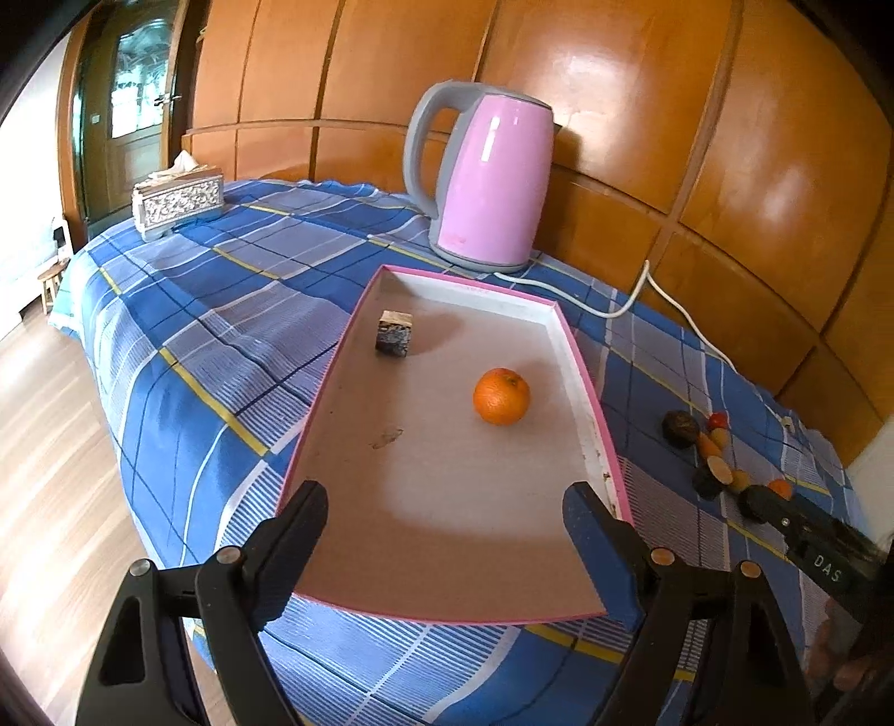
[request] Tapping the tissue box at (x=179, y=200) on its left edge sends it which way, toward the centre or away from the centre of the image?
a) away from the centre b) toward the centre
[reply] b
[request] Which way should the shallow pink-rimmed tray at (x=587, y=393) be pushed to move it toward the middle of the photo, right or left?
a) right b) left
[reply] b
